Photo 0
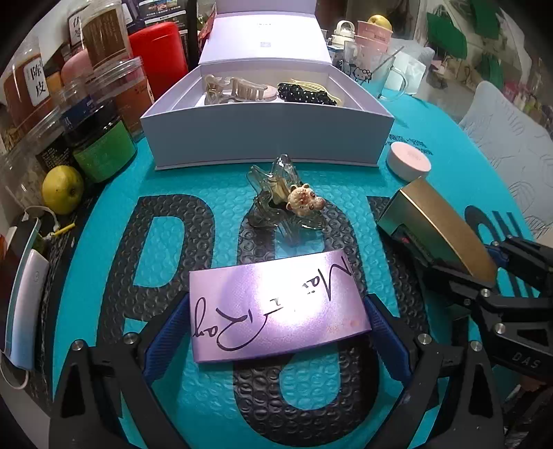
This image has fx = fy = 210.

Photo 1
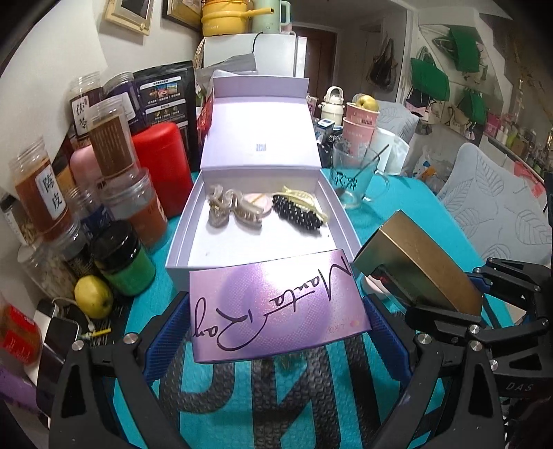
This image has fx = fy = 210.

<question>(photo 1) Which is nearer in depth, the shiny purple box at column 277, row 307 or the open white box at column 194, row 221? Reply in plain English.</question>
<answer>It looks like the shiny purple box is nearer.</answer>
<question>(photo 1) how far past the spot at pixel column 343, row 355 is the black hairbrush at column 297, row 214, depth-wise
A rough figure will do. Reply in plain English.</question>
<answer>130 mm behind.</answer>
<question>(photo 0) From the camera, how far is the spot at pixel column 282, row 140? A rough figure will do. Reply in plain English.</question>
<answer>Depth: 166 mm.</answer>
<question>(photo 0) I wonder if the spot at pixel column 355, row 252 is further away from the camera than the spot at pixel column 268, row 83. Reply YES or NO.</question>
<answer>NO.</answer>
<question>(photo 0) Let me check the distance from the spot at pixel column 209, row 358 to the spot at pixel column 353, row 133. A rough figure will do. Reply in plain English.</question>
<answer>About 191 mm.</answer>
